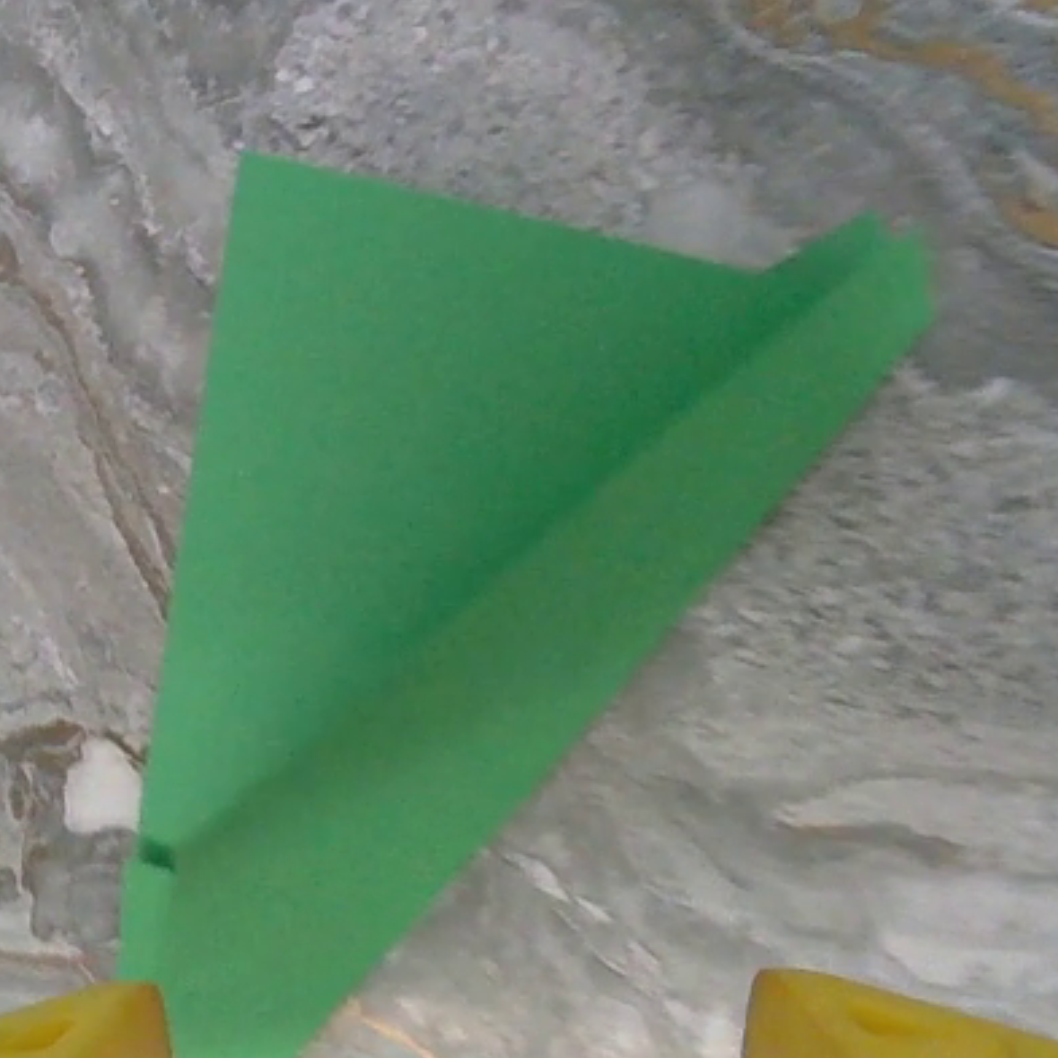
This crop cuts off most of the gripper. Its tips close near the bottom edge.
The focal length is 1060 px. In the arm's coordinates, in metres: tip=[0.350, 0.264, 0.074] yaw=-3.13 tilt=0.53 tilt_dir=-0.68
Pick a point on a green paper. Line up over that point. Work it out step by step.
Green paper: at (494, 434)
Spot straight below the gripper: (625, 846)
Gap right in the picture ≈ -0.017 m
Gap up in the picture ≈ 0.055 m
Picture right, in the arm's axes = (cos(yaw), sin(yaw)) = (cos(-3.13), sin(-3.13)) = (-1.000, -0.012)
Picture up, in the arm's axes = (-sin(yaw), cos(yaw)) = (0.012, -1.000)
Move = gap right × picture right + gap up × picture up = -0.017 × (-1.000, -0.012) + 0.055 × (0.012, -1.000) = (0.018, -0.055) m
Target = tip + move = (0.350, 0.264) + (0.018, -0.055) = (0.368, 0.209) m
Distance to move = √(0.018² + (-0.055)²) = 0.058 m
Lined up to begin with (within 0.02 m)? 0.058 ≥ 0.02, so no
